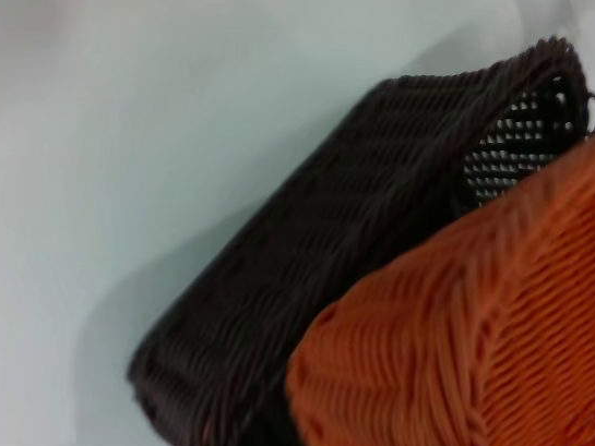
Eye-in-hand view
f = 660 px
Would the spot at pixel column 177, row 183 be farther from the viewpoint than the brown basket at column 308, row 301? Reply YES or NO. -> YES
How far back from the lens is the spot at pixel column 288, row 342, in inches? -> 10.0
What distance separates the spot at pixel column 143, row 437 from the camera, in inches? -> 12.8
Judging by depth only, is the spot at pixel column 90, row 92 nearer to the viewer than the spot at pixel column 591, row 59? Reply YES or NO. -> YES
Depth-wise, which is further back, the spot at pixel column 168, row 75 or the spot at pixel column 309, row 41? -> spot at pixel column 309, row 41
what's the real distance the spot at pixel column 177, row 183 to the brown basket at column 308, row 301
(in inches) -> 3.5
